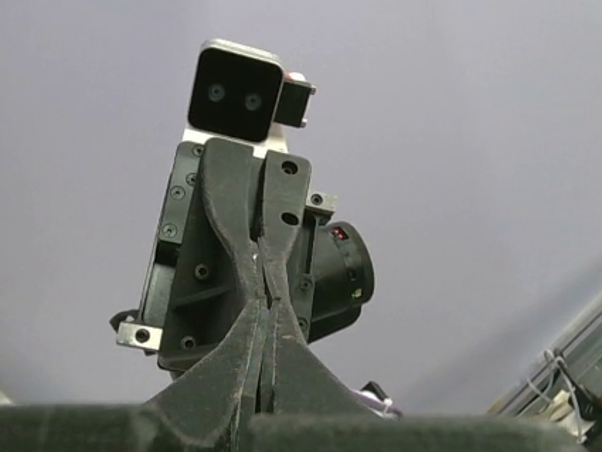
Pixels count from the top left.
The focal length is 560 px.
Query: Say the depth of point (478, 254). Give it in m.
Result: About 0.72 m.
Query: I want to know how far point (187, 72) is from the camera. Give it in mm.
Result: About 745 mm.
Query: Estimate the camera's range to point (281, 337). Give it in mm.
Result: About 114 mm.
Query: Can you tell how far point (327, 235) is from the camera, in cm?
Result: About 34 cm.
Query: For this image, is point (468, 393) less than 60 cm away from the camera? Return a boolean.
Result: False
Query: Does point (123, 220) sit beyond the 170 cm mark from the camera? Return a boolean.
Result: False
